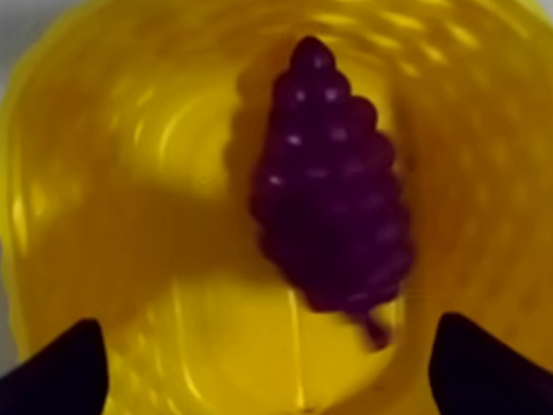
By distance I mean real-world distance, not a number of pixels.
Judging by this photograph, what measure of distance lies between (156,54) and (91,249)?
8.6cm

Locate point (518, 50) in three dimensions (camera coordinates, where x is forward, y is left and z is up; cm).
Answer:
(15.3, -8.0, 5.2)

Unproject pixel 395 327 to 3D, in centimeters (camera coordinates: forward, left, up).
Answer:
(26.3, -6.2, -6.2)

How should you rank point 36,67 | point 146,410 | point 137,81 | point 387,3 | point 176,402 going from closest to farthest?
point 36,67 → point 387,3 → point 137,81 → point 146,410 → point 176,402

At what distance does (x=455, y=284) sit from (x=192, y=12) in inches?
6.44

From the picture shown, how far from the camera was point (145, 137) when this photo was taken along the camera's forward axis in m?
0.25

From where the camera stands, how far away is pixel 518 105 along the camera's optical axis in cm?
16.6

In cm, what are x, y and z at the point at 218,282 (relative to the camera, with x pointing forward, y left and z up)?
(26.5, 3.0, -3.9)

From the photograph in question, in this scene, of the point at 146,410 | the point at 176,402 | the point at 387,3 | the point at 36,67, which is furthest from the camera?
the point at 176,402

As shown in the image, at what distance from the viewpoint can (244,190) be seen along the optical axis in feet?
0.85

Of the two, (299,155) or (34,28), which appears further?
(34,28)

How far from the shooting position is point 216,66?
241 millimetres

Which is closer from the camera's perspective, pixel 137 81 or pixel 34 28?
pixel 137 81

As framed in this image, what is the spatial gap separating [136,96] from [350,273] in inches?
4.89

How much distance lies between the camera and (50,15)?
0.26 metres

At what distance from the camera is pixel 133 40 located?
0.588 feet

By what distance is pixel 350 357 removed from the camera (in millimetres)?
266

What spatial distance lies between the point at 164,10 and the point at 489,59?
0.12 metres

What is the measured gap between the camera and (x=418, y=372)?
257mm

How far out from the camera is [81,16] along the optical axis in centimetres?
14.6

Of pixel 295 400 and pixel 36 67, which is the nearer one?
pixel 36 67

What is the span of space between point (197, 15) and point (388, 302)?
0.554ft

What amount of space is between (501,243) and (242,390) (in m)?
0.16
